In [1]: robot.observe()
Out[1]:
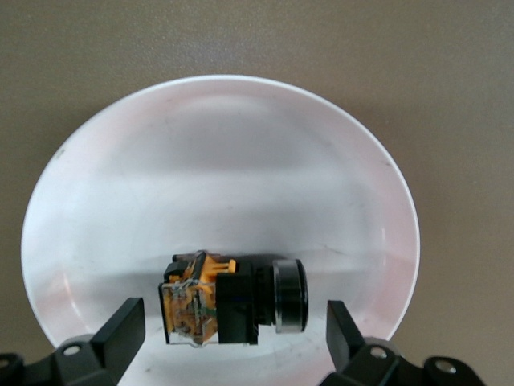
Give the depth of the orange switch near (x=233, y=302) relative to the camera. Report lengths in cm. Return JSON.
{"result_cm": 12.9}
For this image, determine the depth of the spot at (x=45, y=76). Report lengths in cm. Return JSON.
{"result_cm": 13.1}
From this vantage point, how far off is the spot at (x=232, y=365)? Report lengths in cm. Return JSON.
{"result_cm": 17.5}
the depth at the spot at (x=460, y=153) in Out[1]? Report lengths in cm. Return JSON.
{"result_cm": 15.4}
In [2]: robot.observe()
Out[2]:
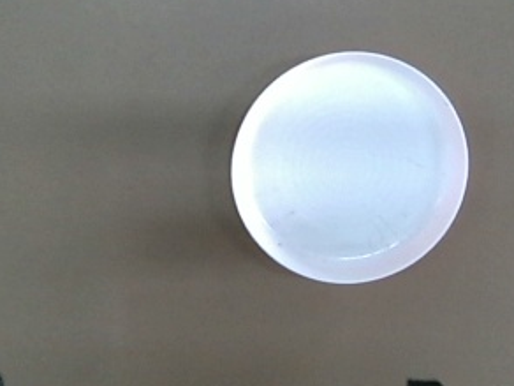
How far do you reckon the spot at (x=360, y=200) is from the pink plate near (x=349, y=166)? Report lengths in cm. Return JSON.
{"result_cm": 2.8}
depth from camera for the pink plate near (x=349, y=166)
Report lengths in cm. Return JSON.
{"result_cm": 53.6}
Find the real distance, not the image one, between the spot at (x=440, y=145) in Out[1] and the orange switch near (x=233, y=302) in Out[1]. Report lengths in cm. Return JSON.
{"result_cm": 12.3}
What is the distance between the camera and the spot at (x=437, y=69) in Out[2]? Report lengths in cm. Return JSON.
{"result_cm": 52.5}
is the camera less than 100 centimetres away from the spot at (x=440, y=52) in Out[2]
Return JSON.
{"result": true}
